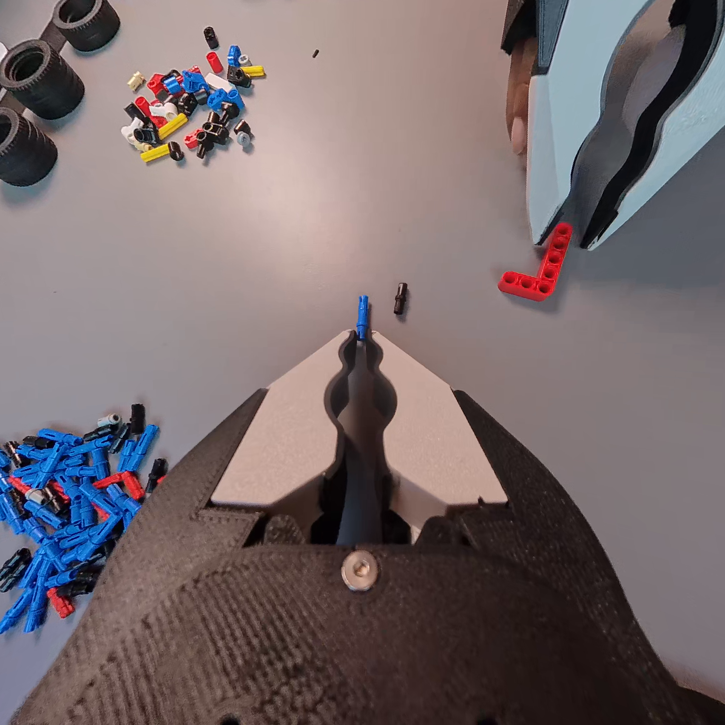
How much farther from the viewer is the short black pin at (399, 298) than the surface at (403, 427)? Use centimetres. Digits only.

7.1

Determine the distance from the blue pin at (362, 312) to the short black pin at (399, 298). Use centimetres. Digits only.

2.0

Is the blue pin at (362, 312) nearer the camera than the surface at (30, 24), or is it the reverse?

blue pin at (362, 312)

For the surface at (442, 449) and the surface at (102, 432), which is farther from the camera?

surface at (102, 432)

How far away from the viewer does the surface at (111, 159) sit? Use centimetres. Digits only.

20.7

Depth to the surface at (714, 690), please. Use centimetres. Digits only.

11.0

How far from the camera would you say the surface at (642, 76) is? Use centimetres. Digits only.

13.3

I'd like to know the distance between the surface at (111, 159) and the surface at (30, 24). Use centimetres. Digits only.

18.1

